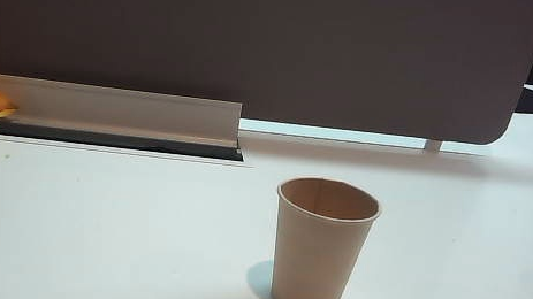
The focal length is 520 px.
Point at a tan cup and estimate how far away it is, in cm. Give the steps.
Location: (322, 246)
Edges: (275, 246), (361, 252)
Apparent size = sqrt((361 - 275)**2 + (252 - 246)**2) = 86 px
Physical size ~ 6.2 cm
Depth = focal length * physical size / apparent size = 520 * 6.2 / 86 = 37.5 cm
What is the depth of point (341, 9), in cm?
71.3
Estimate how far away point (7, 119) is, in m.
0.728
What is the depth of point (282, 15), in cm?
71.5
